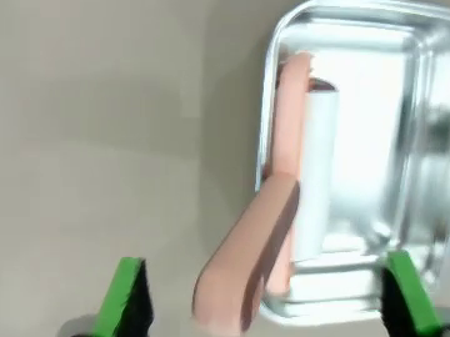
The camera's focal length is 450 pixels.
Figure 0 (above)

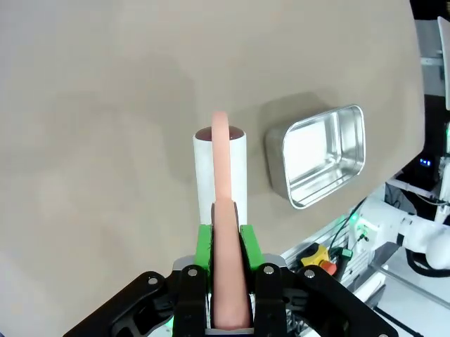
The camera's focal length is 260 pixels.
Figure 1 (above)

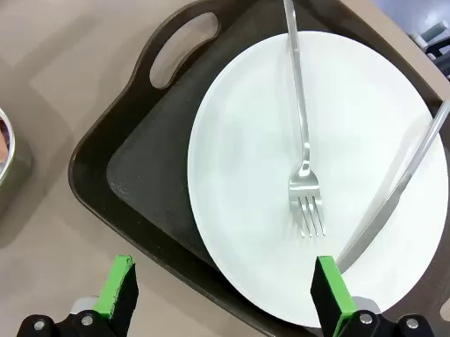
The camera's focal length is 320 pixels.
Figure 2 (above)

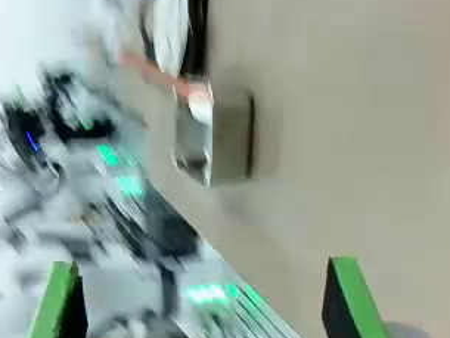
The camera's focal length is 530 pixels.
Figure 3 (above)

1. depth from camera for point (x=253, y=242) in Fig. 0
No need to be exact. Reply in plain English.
Its depth is about 15 cm.
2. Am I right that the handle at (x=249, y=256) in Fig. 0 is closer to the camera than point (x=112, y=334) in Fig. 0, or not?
no
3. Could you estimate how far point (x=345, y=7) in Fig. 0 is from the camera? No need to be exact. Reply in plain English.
I'd say 20 cm.
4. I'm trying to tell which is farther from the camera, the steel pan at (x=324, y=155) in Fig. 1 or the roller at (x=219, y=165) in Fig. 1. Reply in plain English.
The steel pan is more distant.
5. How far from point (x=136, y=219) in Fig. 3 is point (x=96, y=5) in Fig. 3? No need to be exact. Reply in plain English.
Best guess: 216 cm.
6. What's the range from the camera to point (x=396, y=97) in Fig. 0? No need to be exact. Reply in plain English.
Roughly 28 cm from the viewpoint.
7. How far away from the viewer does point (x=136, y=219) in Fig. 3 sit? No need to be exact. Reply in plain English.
About 230 cm from the camera.
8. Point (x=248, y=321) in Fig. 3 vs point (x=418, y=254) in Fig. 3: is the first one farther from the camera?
yes
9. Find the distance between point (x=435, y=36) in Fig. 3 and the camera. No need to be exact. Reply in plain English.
About 34 cm.
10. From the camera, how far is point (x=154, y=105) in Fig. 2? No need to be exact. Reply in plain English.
25 cm from the camera.
